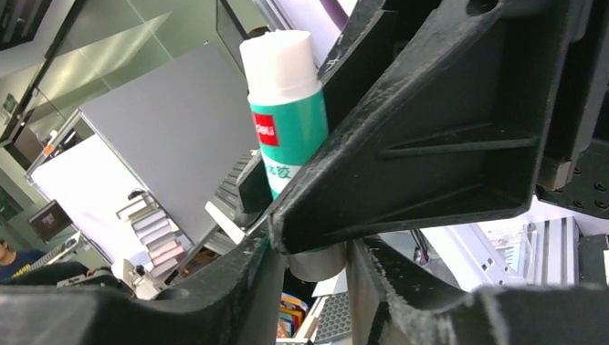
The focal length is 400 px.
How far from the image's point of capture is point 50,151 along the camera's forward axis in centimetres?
252.1

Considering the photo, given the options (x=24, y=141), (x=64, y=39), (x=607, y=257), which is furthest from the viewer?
(x=24, y=141)

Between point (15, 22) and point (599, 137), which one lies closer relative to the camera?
point (599, 137)

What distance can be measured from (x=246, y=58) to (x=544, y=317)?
0.278 feet

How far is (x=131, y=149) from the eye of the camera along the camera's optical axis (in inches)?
83.41

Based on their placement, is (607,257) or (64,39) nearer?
(607,257)

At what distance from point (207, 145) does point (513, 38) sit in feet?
7.668

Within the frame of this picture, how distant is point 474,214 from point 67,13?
4083 millimetres

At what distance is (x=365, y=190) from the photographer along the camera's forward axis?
10.9 cm

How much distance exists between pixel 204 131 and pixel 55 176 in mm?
1094

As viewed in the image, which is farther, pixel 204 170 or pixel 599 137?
pixel 204 170

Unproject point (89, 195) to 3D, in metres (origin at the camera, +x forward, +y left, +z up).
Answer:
(2.606, 1.399, -0.151)

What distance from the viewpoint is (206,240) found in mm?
2193

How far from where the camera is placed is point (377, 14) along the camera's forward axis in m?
0.126

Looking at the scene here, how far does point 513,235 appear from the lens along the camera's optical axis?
77.3 cm

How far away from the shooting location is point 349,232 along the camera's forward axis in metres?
0.111

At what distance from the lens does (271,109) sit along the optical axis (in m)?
0.100

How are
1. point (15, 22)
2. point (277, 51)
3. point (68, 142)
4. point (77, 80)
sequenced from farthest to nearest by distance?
1. point (77, 80)
2. point (15, 22)
3. point (68, 142)
4. point (277, 51)

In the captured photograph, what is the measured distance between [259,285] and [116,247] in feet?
9.877

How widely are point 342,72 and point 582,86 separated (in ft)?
0.232

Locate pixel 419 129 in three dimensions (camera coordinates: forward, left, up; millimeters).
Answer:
(109, -32, 12)

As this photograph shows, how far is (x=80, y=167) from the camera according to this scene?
2.530 metres

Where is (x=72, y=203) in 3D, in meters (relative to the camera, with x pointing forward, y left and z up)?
(2.676, 1.552, -0.210)
